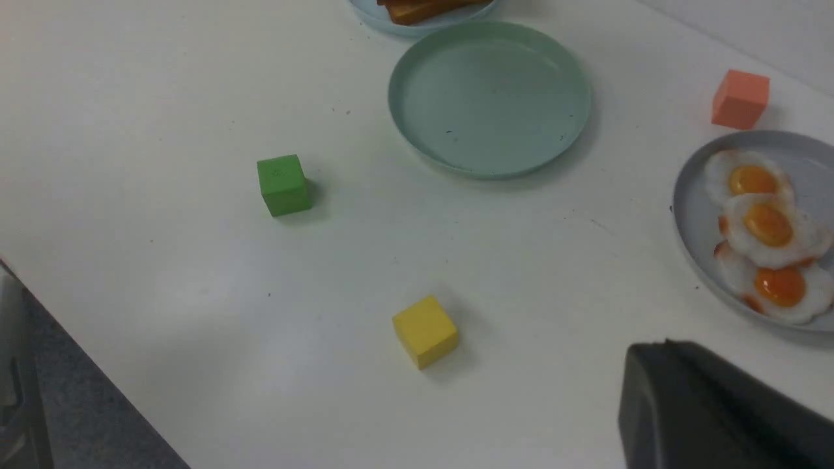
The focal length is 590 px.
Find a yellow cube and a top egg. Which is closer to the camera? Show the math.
Yellow cube: at (424, 326), depth ~ 42.5 cm
Top egg: at (743, 173), depth ~ 50.9 cm
Depths: 42.5 < 50.9
Closer to the camera: yellow cube
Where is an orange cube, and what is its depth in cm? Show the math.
Location: (743, 95)
Opposite edges: (734, 127), (747, 72)
Span in pixels = sqrt((747 - 734)**2 + (127 - 72)**2) = 57 px
Physical span ~ 4.9 cm
Depth = focal length * physical span / span in pixels = 590 * 4.9 / 57 = 50.7 cm
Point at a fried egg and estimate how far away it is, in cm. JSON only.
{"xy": [771, 232], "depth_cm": 47.2}
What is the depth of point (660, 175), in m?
0.53
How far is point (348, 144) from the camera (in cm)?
54.9
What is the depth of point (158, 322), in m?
0.47
